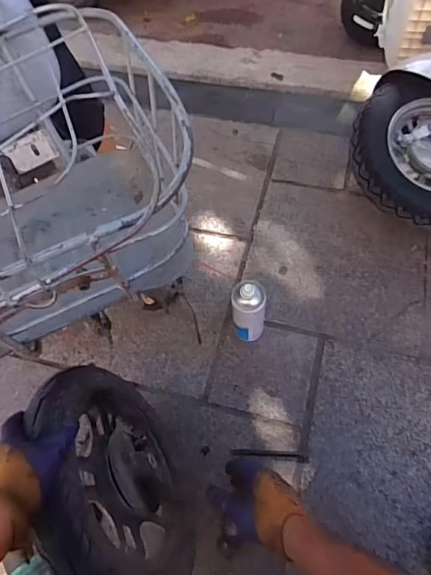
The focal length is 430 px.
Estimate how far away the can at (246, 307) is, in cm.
87.2
